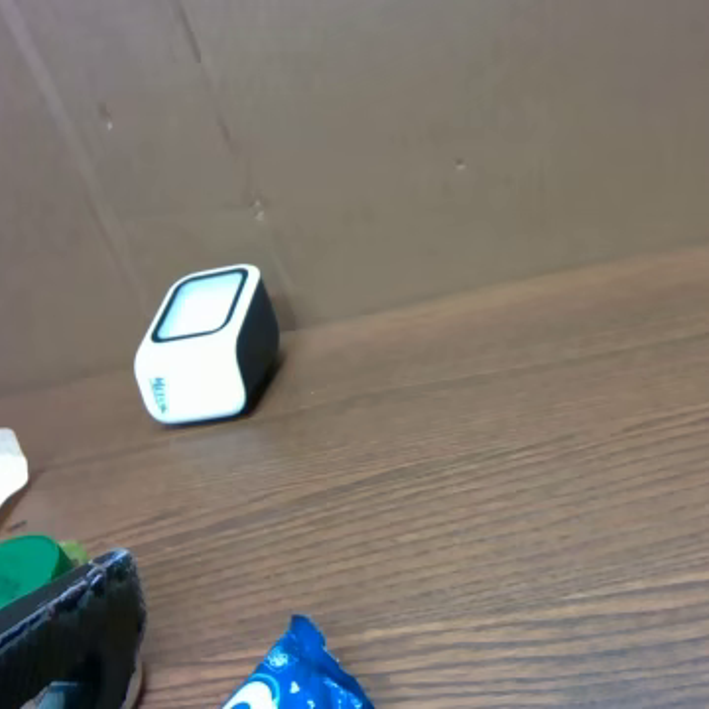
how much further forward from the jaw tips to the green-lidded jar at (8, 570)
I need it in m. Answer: about 0.133 m
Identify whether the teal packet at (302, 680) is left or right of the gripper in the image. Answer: left
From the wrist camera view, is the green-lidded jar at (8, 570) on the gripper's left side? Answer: yes
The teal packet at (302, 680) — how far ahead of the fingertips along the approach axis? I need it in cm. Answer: about 9.9 cm
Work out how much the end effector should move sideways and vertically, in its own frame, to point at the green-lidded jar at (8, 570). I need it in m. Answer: 0.188 m left, 0.125 m down
